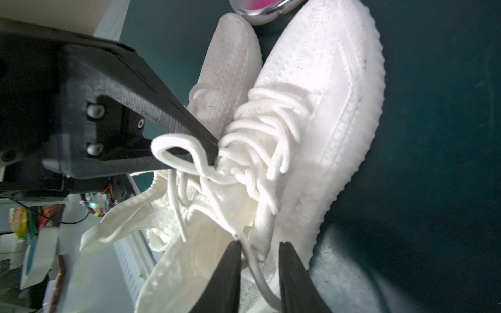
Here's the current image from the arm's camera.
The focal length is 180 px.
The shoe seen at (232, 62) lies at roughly seventeen centimetres from the camera.
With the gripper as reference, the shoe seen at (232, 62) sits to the left.
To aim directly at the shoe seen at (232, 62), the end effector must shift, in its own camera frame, up.
